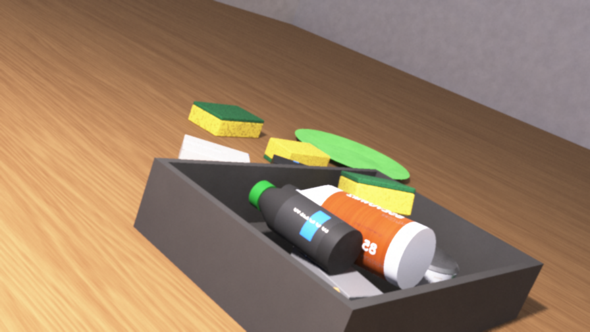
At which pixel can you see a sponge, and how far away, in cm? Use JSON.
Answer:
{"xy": [225, 120], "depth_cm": 104.0}

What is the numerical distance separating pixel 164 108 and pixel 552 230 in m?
0.81

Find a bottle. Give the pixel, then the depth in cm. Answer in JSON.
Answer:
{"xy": [383, 236], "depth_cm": 59.4}

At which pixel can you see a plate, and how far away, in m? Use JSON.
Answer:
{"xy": [351, 153], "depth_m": 1.274}

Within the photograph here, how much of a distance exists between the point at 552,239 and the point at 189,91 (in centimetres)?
78.3

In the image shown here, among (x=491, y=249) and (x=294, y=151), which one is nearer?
(x=491, y=249)

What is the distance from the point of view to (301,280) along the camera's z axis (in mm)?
471

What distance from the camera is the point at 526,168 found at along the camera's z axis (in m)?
1.99

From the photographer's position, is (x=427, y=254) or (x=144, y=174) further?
(x=144, y=174)

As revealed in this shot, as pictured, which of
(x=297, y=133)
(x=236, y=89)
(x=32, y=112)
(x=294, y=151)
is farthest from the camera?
(x=236, y=89)

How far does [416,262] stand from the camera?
60.3 cm

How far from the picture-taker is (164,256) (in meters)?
0.58

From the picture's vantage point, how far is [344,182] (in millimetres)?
751

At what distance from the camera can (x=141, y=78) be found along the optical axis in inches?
49.73

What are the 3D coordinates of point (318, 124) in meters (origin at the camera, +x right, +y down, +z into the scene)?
(0.055, -0.096, 1.458)

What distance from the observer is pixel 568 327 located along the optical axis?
0.78 metres

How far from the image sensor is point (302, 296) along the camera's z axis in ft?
1.54

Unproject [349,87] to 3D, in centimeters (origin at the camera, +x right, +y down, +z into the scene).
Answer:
(20.9, -30.3, 240.1)

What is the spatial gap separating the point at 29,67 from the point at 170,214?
60.4cm

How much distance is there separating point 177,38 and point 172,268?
154.2 centimetres
